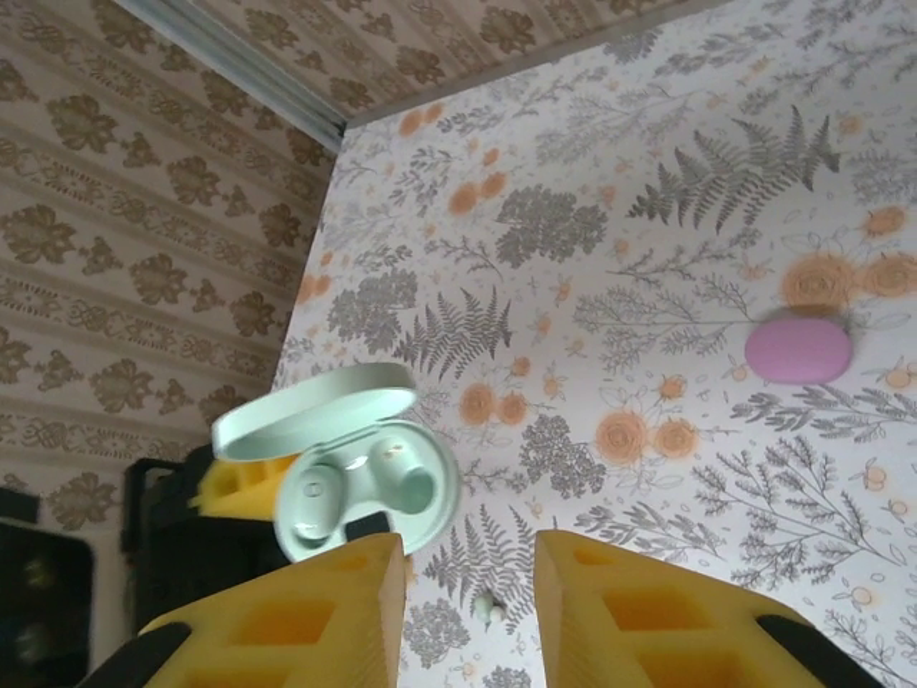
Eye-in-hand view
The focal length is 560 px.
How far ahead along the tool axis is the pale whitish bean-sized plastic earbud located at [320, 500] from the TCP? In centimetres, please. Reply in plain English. The remaining forward travel before the fingers are even with the pale whitish bean-sized plastic earbud located at [320, 500] is 6 centimetres.
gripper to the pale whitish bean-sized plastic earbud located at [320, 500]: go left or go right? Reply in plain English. The lateral correction needed for the pale whitish bean-sized plastic earbud located at [320, 500] is to the left.
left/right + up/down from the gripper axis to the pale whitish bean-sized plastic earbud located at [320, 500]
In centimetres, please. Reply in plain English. Aligning the claw with the pale whitish bean-sized plastic earbud located at [320, 500] in the gripper's frame takes 4 centimetres left and 4 centimetres down.
